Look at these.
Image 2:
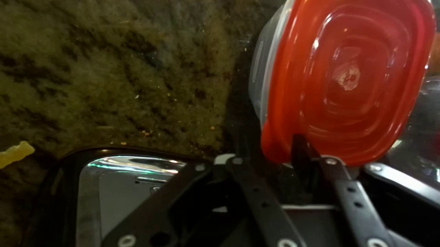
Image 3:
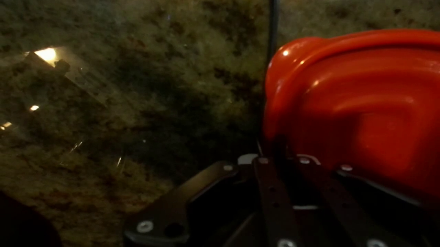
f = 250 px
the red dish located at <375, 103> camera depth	160 mm
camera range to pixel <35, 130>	164 mm
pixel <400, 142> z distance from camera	175 mm
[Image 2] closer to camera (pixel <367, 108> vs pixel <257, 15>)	pixel <367, 108>
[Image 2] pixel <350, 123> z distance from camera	186 mm
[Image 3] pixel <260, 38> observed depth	154 mm
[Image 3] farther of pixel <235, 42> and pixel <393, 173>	pixel <393, 173>
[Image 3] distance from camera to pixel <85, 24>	143 mm
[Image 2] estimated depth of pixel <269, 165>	314 mm
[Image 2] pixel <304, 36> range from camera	163 mm
